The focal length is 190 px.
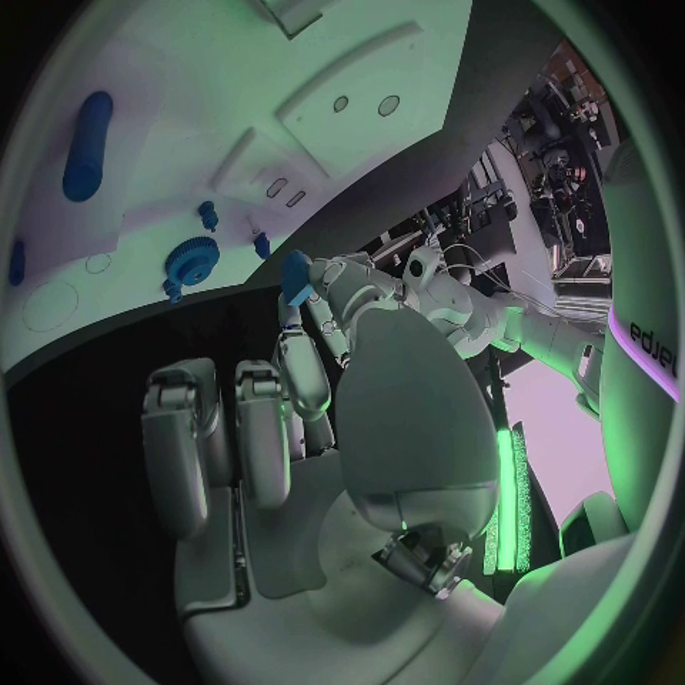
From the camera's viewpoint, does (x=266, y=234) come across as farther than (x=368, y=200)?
No

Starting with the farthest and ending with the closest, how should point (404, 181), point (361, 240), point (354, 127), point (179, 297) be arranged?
point (361, 240) > point (404, 181) > point (179, 297) > point (354, 127)

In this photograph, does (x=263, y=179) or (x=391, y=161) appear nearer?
(x=263, y=179)

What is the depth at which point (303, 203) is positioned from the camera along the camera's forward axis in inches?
8.08

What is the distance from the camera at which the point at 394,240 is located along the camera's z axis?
147.3 centimetres

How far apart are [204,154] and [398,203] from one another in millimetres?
428

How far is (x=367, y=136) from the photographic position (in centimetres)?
14.4

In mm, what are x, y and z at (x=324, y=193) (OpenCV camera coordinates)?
(-16, -154, 219)

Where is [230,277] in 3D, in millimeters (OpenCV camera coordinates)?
(-177, -87, 284)

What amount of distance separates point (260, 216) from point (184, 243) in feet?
0.285

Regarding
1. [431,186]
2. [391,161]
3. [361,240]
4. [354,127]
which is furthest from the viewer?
[361,240]

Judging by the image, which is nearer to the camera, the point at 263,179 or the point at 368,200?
the point at 263,179

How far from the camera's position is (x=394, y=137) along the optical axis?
162 millimetres

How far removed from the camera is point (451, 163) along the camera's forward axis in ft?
0.951

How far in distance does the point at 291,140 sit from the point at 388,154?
0.143 metres

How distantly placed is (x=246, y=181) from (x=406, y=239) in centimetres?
156.5

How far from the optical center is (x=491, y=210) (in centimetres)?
96.6

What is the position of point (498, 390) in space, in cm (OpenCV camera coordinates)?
(56.5, 13.4, 52.3)

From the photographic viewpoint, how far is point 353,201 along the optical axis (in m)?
0.291

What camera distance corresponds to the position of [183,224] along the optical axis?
0.408 ft

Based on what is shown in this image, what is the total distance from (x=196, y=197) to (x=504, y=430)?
766 millimetres

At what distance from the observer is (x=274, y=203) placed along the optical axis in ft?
0.576

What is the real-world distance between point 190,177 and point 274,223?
0.447 ft
